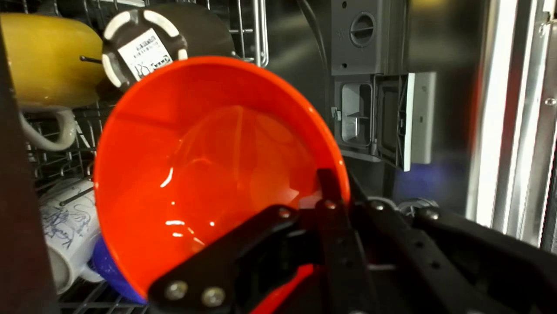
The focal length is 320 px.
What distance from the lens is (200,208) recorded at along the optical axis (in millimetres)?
199

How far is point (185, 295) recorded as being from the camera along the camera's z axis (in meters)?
0.081

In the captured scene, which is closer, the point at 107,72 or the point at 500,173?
the point at 107,72

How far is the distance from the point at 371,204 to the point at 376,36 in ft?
0.935

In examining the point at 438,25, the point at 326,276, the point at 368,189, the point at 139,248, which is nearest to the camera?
the point at 326,276

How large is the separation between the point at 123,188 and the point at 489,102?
29.3cm

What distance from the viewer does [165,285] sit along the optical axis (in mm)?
83

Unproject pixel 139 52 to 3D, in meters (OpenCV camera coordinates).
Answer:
(-0.100, -0.074, 0.228)

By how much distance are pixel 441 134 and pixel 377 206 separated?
0.235 metres

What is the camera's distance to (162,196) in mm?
196

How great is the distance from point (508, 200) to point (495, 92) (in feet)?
0.322

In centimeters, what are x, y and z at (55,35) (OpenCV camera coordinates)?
(-18.3, -9.9, 26.2)

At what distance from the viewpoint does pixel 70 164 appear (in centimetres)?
36.8

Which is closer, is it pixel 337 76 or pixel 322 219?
pixel 322 219

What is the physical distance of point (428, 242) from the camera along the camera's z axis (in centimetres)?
9.7

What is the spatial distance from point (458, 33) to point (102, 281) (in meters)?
0.415

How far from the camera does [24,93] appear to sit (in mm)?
241

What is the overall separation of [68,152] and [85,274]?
0.465ft

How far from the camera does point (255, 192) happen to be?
0.631 ft

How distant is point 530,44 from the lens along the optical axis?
10.28 inches

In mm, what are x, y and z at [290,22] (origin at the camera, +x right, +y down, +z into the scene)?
(19, -216, 512)

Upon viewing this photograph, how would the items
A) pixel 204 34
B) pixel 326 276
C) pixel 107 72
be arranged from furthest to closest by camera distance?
pixel 204 34, pixel 107 72, pixel 326 276

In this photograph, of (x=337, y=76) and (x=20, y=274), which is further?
(x=337, y=76)
